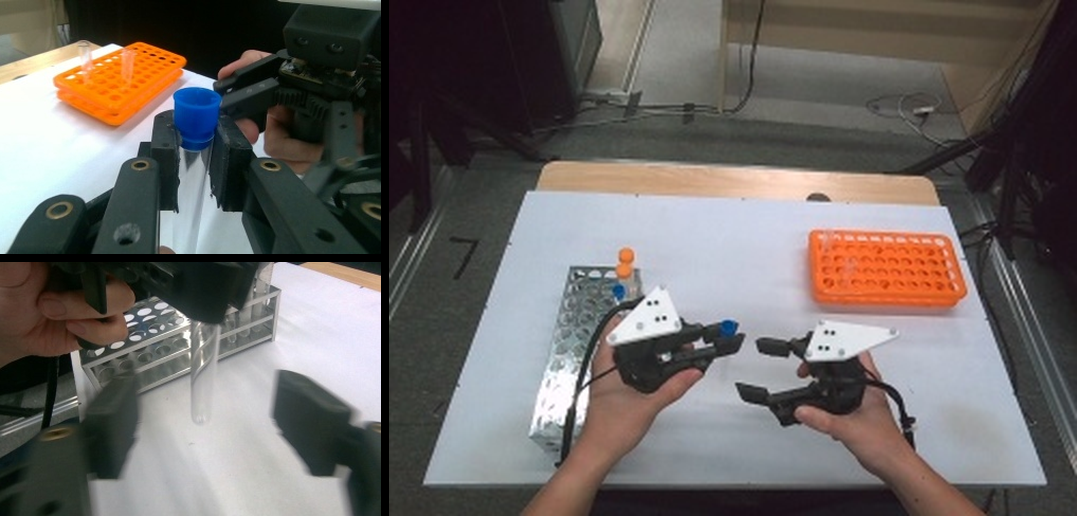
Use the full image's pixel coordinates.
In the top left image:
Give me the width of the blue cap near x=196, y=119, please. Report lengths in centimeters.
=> 1.8 centimeters
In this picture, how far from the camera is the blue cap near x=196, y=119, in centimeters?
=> 9.0 centimeters
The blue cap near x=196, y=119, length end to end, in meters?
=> 0.028 meters
